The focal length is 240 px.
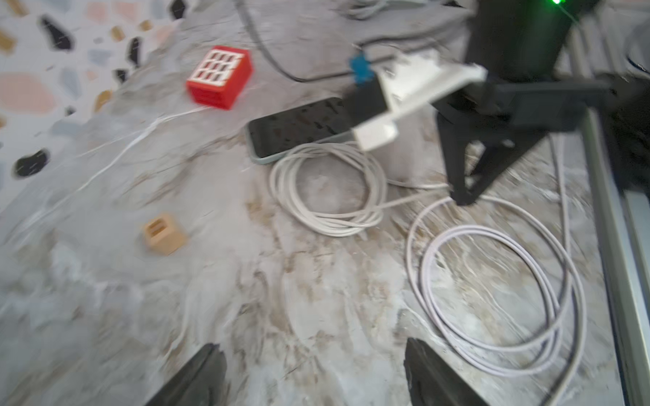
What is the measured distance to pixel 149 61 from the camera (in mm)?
448

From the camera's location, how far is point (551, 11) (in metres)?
0.152

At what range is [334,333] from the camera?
236mm

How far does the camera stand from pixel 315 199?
0.310m

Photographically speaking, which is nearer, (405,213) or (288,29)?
(405,213)

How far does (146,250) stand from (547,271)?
0.451 meters

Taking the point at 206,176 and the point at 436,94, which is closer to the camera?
the point at 436,94

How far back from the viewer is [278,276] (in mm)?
263

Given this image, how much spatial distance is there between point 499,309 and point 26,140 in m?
0.620

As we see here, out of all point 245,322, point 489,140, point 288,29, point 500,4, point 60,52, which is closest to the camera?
point 500,4

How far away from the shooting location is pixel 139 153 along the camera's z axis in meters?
0.343

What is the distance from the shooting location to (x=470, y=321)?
0.801ft

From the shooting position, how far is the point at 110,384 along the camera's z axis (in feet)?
0.693

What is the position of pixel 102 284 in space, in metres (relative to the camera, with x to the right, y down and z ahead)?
(-0.248, 0.085, 0.255)

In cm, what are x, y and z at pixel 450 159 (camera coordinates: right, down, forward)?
(10.8, -3.5, 21.9)

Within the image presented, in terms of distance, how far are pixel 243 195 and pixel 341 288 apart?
0.537 ft

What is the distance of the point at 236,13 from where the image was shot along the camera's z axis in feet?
1.722

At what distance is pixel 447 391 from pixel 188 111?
1.467 ft

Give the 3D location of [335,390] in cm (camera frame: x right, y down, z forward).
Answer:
(0.9, 16.1, 21.4)

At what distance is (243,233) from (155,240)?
0.298 feet

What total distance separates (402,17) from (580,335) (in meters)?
0.549

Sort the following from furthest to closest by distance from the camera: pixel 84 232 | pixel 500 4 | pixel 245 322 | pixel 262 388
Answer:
1. pixel 84 232
2. pixel 245 322
3. pixel 262 388
4. pixel 500 4

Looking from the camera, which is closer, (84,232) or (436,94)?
(436,94)
